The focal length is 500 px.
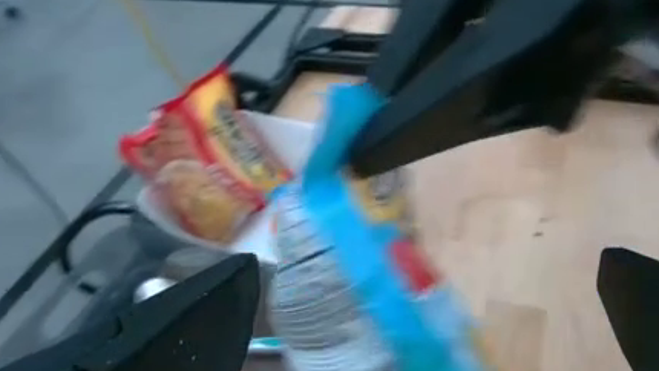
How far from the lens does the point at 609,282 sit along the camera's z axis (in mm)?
98

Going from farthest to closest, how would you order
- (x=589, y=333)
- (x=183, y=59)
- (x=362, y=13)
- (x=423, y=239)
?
(x=183, y=59) > (x=362, y=13) > (x=423, y=239) > (x=589, y=333)

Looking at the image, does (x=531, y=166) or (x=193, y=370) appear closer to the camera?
(x=193, y=370)

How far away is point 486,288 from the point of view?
402 millimetres

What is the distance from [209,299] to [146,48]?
9.547 feet

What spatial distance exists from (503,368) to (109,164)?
1.99 metres

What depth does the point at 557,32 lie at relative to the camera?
0.12 meters

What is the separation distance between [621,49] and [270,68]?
2299 mm

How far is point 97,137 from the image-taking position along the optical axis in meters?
2.23

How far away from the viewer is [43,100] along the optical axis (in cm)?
253.4

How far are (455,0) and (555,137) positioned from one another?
1.412 feet

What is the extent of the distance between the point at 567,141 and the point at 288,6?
248.0 centimetres

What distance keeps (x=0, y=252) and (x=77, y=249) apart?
0.43 meters

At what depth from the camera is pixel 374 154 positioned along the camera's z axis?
11.6 centimetres

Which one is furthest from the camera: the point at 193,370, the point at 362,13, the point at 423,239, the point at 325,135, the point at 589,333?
the point at 362,13

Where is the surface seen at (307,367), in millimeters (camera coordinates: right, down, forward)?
(-5, 42, 116)

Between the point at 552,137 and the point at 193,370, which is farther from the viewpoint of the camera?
the point at 552,137

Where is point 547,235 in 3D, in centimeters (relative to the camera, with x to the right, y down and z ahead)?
(19.4, 4.4, 42.4)

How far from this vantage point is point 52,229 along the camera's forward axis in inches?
73.54

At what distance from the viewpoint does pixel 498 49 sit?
116 millimetres

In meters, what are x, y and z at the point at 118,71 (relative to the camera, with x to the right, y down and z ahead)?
(-1.057, -0.578, 2.610)

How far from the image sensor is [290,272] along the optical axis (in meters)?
0.12

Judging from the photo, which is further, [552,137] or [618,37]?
[552,137]
